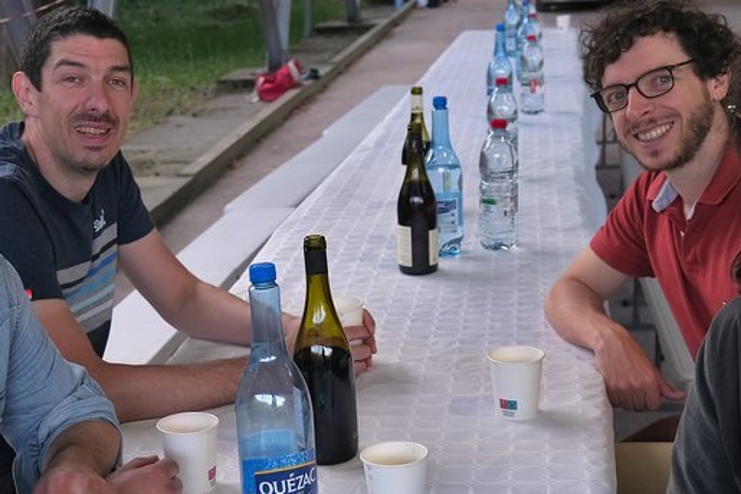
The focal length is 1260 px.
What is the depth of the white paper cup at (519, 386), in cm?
203.3
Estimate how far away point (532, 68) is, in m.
5.91
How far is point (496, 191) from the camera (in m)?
3.19
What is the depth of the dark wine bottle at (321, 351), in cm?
195.8
